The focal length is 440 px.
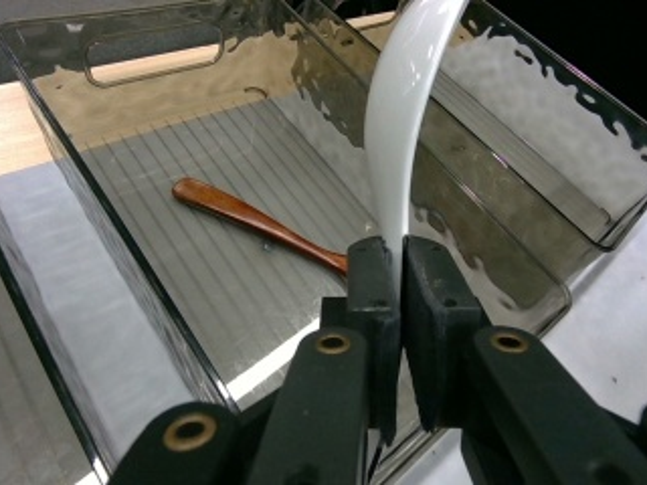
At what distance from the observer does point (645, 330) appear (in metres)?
0.294

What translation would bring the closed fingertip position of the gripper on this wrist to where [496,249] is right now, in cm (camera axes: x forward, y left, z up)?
(10.6, -7.0, 0.4)

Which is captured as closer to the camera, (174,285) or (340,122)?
(174,285)

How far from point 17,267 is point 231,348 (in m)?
0.098

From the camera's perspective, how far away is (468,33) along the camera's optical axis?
1.250 feet

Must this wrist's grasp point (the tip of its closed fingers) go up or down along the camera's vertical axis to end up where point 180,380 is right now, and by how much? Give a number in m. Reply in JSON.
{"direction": "down", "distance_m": 0.059}

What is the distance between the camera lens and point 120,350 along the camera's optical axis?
0.714 ft

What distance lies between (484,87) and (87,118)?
31.9 centimetres

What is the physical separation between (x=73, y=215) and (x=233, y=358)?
12.1 cm

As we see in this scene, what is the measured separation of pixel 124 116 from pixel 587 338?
33.3 cm

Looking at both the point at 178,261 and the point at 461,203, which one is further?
the point at 178,261

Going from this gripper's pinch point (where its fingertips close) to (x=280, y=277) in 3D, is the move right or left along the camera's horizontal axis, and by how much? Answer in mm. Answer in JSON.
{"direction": "left", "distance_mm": 43}

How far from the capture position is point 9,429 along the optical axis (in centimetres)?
19.0

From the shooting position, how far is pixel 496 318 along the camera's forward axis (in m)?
0.240

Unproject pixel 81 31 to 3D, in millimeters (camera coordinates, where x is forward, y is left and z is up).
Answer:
(240, 127, 111)

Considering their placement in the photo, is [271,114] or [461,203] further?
[271,114]

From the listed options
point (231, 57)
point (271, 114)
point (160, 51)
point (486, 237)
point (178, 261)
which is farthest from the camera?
point (271, 114)

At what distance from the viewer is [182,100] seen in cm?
30.5

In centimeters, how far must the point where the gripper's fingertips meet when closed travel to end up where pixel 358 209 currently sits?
18.6

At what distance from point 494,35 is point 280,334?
310 millimetres

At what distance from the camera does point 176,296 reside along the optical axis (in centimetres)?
23.6

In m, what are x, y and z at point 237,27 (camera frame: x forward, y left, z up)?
(0.289, 0.055, 0.140)

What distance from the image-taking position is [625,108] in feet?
1.020

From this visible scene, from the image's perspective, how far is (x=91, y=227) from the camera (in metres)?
0.250

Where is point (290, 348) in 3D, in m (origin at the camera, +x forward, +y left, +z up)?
(0.233, 0.017, -0.056)

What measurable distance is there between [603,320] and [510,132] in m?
0.184

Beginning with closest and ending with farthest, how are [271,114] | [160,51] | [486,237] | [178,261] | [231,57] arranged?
[486,237]
[178,261]
[160,51]
[231,57]
[271,114]
